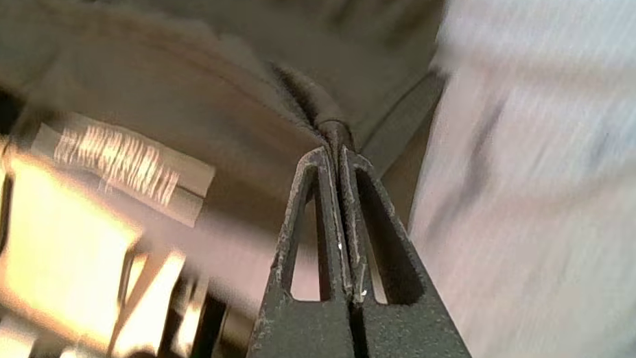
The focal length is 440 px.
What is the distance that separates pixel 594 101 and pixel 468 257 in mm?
98

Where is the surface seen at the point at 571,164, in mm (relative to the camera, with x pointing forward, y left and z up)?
(216, -121, 7)

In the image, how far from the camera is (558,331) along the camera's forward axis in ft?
0.765

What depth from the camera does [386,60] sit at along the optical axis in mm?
237

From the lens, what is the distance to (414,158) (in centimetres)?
24.2

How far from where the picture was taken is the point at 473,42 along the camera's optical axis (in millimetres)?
229

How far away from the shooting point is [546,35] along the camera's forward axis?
22.0cm

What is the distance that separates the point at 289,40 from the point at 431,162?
0.105 meters

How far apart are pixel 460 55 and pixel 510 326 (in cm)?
14.6

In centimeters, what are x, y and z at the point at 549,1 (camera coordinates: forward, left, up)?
(22.5, -11.7, 9.0)

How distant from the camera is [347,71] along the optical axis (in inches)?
9.43

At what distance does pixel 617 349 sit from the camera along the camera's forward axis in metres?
0.223

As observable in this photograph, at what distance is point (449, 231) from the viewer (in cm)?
24.6

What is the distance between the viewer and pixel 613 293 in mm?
219

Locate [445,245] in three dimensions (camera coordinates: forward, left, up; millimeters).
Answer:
(247, -70, -36)

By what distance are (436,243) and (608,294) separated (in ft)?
0.271

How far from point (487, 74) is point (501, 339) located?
0.141m

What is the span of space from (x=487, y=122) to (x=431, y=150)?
0.102 ft
